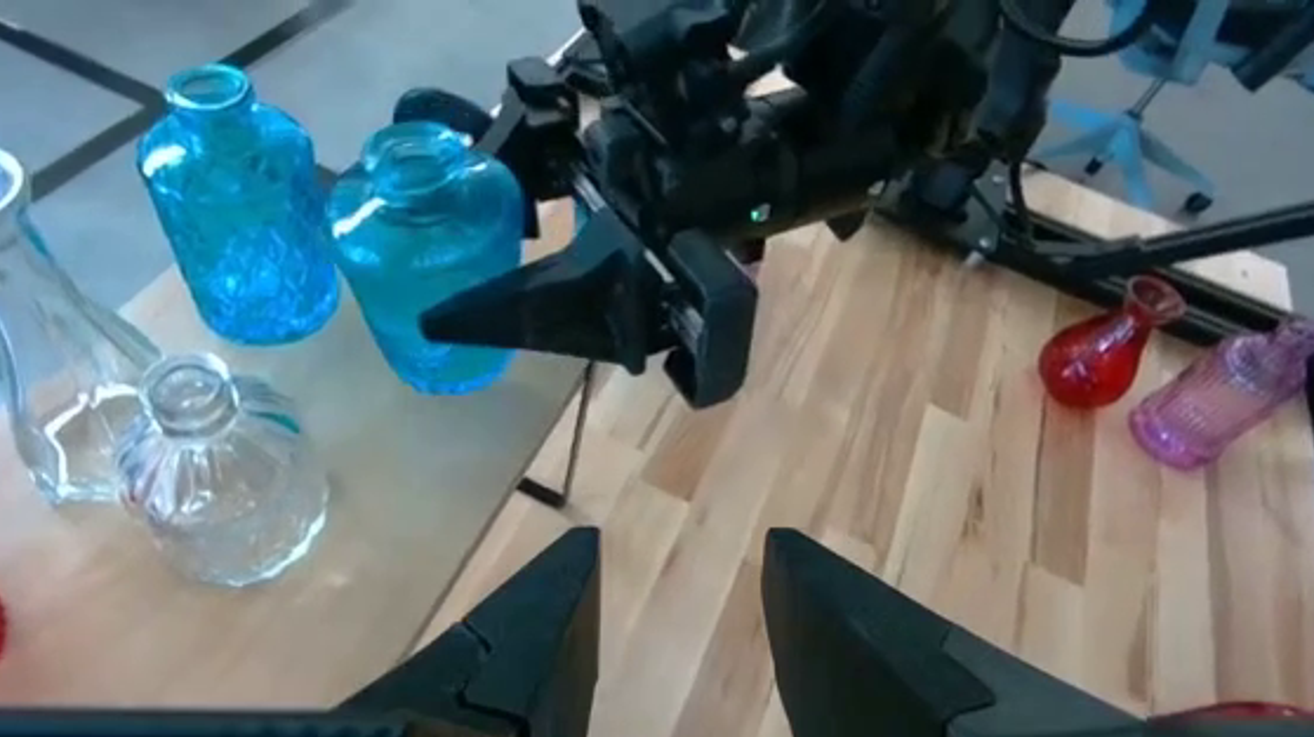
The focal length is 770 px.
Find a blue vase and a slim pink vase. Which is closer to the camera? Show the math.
Blue vase: pixel (224, 154), depth ≈ 28.4 cm
Slim pink vase: pixel (1244, 377), depth ≈ 53.2 cm
Comparison: 28.4 < 53.2
Closer to the camera: blue vase
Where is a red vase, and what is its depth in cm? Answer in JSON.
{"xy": [1093, 352], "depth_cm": 57.9}
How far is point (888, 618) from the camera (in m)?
0.077
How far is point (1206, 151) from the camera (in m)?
2.569
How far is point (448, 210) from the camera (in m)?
0.256
